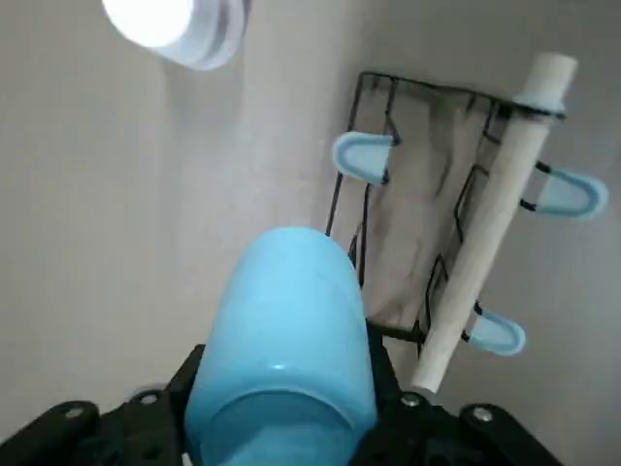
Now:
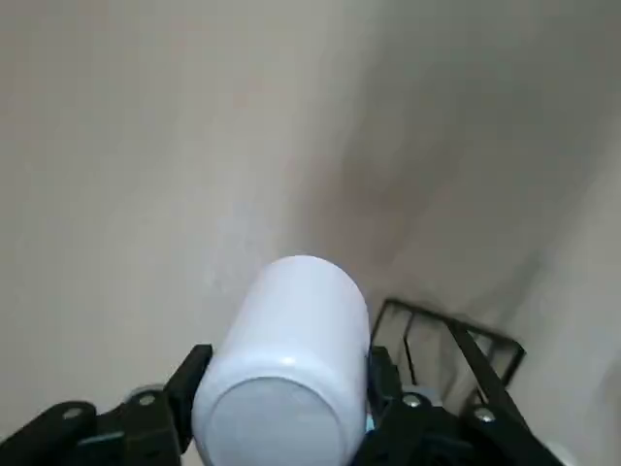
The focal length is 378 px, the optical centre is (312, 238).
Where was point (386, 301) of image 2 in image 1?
[363, 74]
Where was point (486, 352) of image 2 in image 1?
[485, 120]
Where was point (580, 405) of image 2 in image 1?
[599, 170]
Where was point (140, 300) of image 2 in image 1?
[89, 123]
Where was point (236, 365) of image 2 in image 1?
moved
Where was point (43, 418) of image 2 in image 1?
on the gripper
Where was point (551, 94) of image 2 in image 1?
out of view
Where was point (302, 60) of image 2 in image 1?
out of view
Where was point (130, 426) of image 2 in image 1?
on the gripper
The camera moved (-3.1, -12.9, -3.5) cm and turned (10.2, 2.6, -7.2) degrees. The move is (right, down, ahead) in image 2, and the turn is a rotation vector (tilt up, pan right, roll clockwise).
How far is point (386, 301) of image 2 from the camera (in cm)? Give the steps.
Match in image 1: (363, 74)
Lens distortion: small
Without the rotation = (363, 74) rotated by (-10.2, -2.6, 7.2) degrees = (358, 156)
Shift in y = 156 − 301 = -145 px
Pixels from centre = 156 − 238 = -82 px
Depth = (focal length × move down − pixels from centre × move ahead) / shift = (378 × (-12.9) − (-82) × (-3.5)) / (-145) = (-4876.2 − 287) / (-145) = -5163.2 / (-145) = 35.6 cm
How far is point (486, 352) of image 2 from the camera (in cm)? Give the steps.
Match in image 1: (485, 120)
Lens distortion: small
Without the rotation = (485, 120) rotated by (-10.2, -2.6, 7.2) degrees = (468, 212)
Shift in y = 212 − 352 = -140 px
Pixels from centre = 212 − 238 = -26 px
Depth = (focal length × move down − pixels from centre × move ahead) / shift = (378 × (-12.9) − (-26) × (-3.5)) / (-140) = (-4876.2 − 91) / (-140) = -4967.2 / (-140) = 35.5 cm
